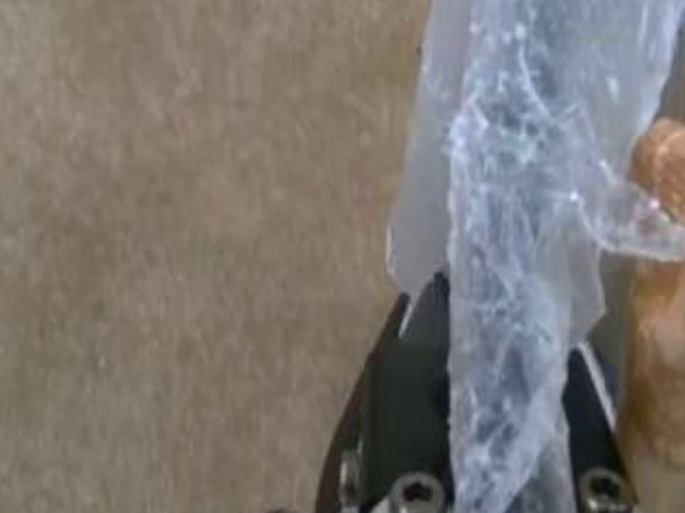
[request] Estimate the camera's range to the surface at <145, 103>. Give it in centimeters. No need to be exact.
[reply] approx. 46 centimeters
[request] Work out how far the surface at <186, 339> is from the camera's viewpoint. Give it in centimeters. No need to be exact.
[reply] approx. 40 centimeters
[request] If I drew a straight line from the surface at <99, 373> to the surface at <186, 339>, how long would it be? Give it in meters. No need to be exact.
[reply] approx. 0.05 meters
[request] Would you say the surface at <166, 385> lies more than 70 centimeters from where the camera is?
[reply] no
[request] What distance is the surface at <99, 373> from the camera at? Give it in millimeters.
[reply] approx. 388 millimeters
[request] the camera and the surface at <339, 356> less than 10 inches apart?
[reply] no
